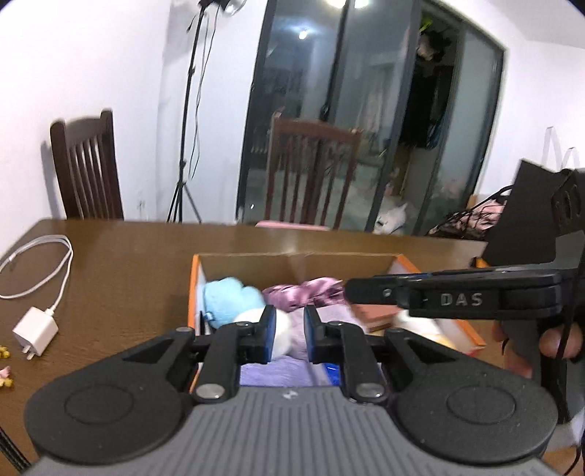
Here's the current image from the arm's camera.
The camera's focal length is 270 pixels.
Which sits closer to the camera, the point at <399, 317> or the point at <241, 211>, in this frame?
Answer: point at <399, 317>
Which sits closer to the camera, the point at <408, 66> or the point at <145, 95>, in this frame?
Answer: point at <145, 95>
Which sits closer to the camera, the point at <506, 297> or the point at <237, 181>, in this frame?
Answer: point at <506, 297>
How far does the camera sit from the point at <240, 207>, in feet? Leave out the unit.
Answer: 6.5
